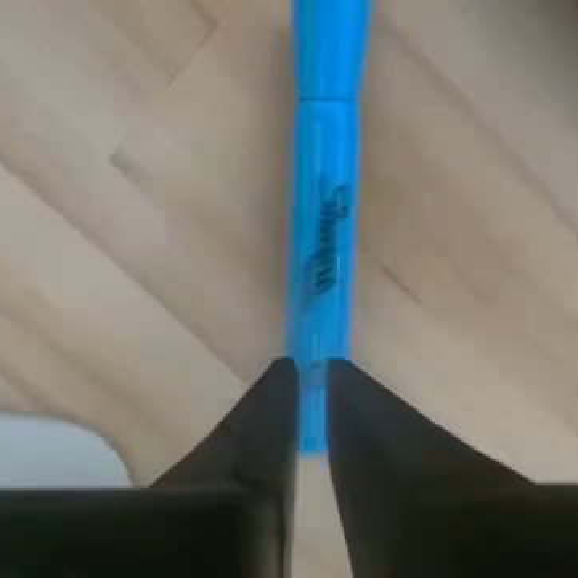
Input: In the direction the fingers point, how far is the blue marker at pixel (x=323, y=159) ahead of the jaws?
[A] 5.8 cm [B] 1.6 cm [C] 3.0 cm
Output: [C]
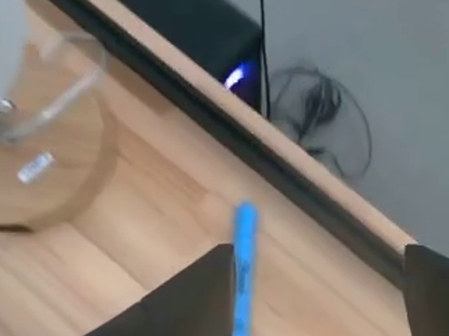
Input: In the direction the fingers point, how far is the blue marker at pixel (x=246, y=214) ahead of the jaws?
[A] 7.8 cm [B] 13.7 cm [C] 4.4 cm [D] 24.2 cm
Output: [D]
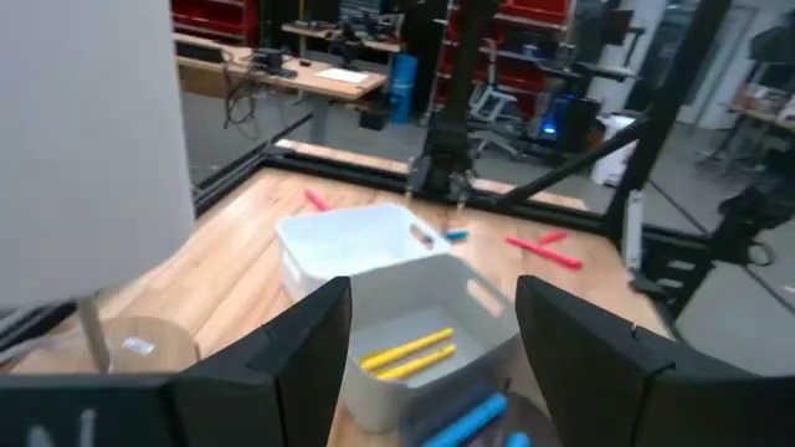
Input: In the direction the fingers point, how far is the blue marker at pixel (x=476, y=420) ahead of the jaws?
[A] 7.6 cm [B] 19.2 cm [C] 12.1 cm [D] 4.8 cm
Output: [B]
